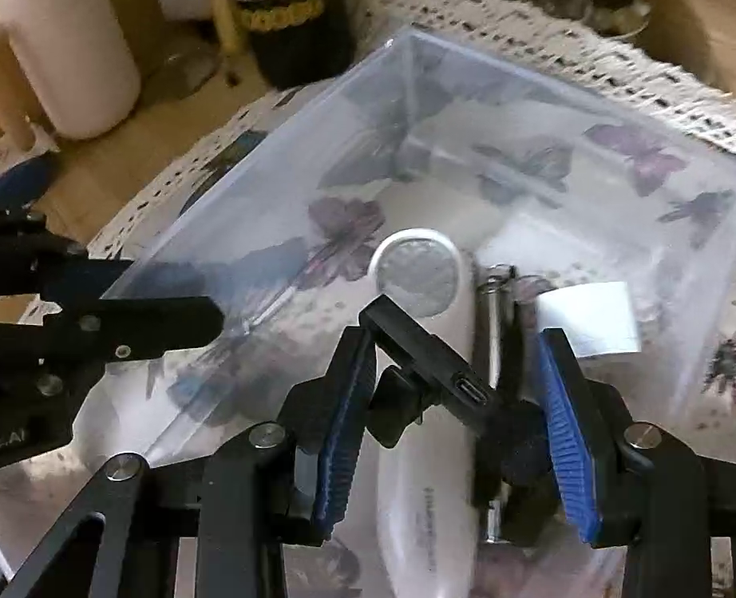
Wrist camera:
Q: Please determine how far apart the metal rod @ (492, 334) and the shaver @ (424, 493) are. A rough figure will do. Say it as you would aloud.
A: Sixty millimetres.
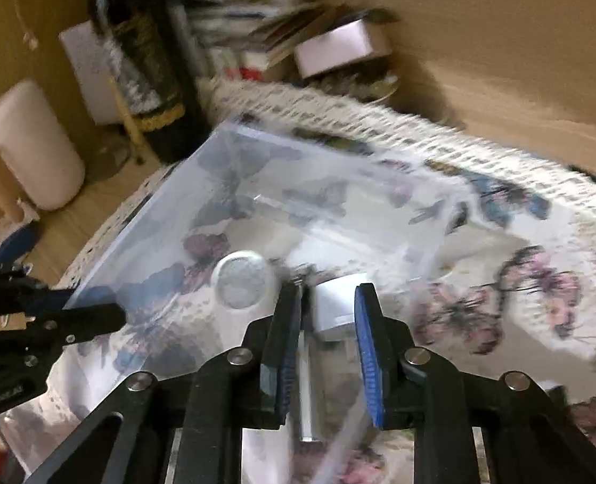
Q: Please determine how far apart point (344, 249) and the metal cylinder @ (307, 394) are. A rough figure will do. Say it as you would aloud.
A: One hundred six millimetres.
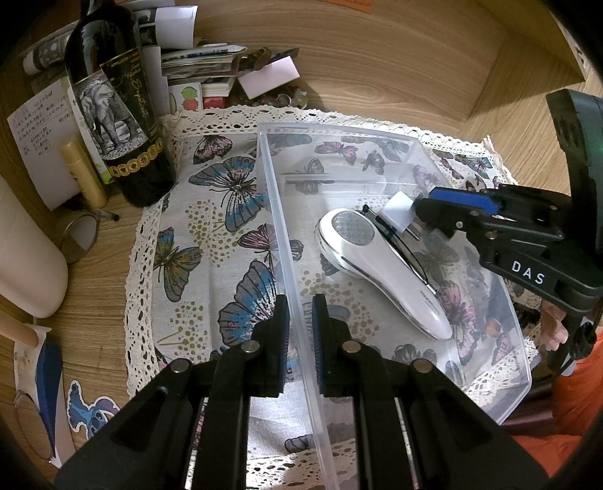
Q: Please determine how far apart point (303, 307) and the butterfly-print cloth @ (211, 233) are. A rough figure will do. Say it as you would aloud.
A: One hundred one millimetres.
